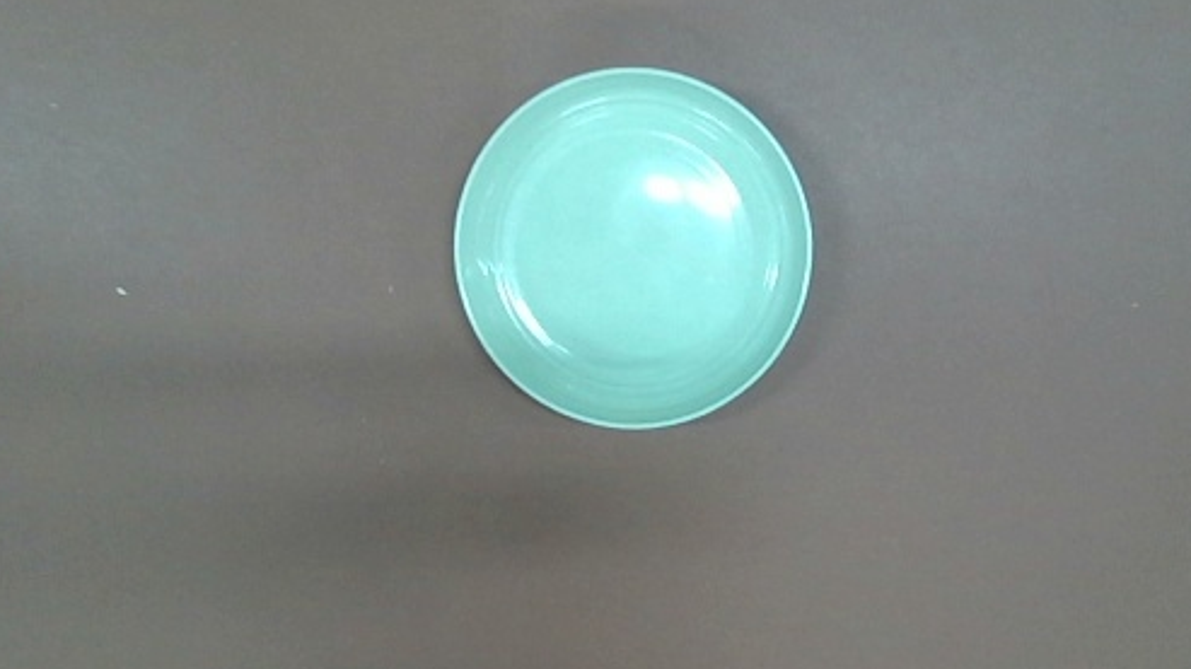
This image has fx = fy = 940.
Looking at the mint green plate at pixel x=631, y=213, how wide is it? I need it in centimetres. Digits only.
20.0
